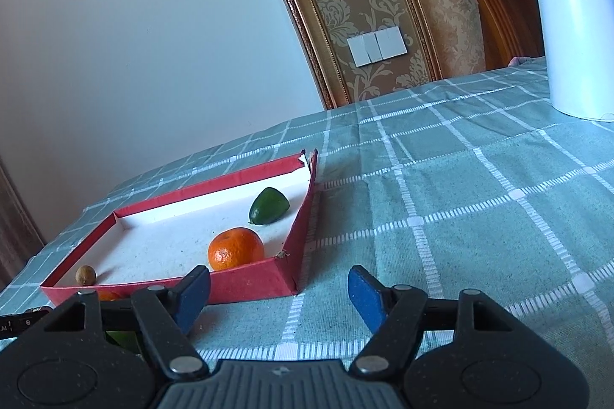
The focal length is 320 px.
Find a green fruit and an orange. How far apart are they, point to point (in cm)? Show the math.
Green fruit: at (270, 205), depth ≈ 30.1 cm
Orange: at (237, 247), depth ≈ 23.4 cm
Offset in the image plane ≈ 3.7 cm
Depth offset = 30.1 - 23.4 = 6.7 cm
Total distance = √(offset in the image plane² + depth offset²) = √(3.7² + 6.7²) = 7.7 cm
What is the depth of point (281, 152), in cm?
52.0
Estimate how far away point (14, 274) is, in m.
0.86
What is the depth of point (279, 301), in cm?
20.9
